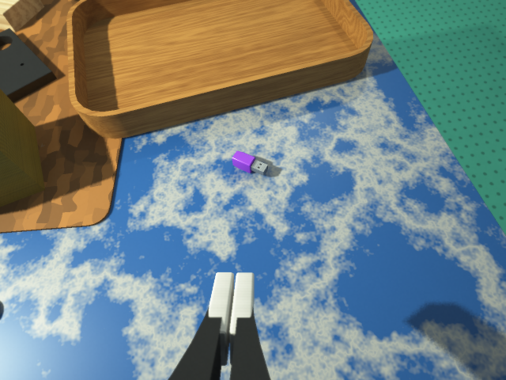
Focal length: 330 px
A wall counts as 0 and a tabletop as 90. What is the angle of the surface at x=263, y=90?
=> 0 degrees.
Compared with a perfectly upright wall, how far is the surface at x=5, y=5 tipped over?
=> 89 degrees.
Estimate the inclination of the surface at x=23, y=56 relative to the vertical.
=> 90 degrees.
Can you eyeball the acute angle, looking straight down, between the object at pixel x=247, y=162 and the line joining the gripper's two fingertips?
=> 27 degrees.
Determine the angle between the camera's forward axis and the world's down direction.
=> 30 degrees.
